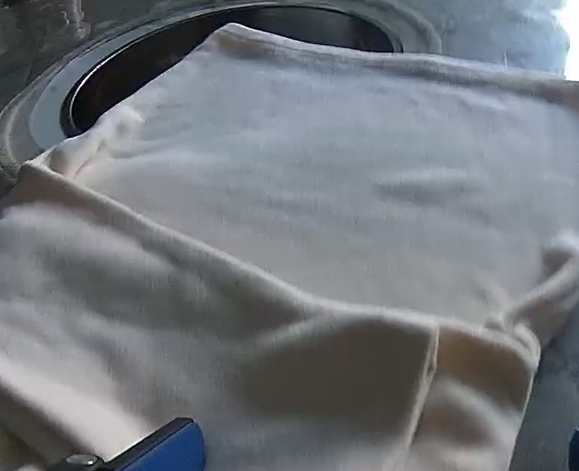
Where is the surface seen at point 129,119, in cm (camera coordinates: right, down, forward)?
(-9.6, -6.9, 32.1)

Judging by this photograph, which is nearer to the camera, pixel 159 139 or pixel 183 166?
pixel 183 166

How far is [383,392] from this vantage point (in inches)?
5.66

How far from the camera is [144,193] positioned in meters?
0.26

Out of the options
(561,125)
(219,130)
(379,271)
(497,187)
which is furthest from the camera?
(219,130)

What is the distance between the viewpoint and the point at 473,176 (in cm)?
23.7

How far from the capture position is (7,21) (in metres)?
0.60

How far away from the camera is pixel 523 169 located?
0.780ft

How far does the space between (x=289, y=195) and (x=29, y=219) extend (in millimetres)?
116

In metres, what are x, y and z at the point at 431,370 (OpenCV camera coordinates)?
(0.038, 0.036, 0.145)

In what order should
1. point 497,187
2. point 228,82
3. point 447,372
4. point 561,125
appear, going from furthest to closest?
point 228,82 > point 561,125 > point 497,187 > point 447,372

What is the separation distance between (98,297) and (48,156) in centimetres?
12.3

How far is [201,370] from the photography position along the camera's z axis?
17.0 centimetres

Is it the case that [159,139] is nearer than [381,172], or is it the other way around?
[381,172]

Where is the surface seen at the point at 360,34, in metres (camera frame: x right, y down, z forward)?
(0.047, -0.147, 0.391)

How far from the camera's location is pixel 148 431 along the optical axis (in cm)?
15.7

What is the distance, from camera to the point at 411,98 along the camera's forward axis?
0.30 meters

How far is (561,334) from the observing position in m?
0.17

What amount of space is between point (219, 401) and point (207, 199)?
0.11m

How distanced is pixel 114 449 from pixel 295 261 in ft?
0.32

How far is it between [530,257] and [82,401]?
0.17 meters

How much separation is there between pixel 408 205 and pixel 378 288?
4.8 centimetres

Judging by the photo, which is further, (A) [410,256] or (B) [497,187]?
(B) [497,187]
